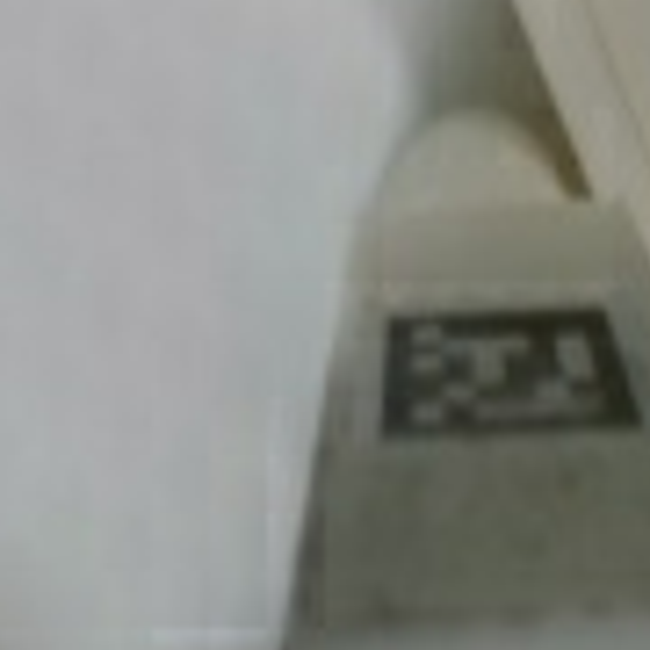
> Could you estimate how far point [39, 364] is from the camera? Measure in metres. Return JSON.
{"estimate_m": 0.165}
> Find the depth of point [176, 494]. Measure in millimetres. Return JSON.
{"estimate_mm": 166}
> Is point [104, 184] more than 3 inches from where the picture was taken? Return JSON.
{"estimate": true}
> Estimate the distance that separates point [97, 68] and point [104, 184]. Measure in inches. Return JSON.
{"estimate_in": 0.4}
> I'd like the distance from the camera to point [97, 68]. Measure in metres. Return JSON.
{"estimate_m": 0.159}
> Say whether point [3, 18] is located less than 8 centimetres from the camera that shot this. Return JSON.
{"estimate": false}
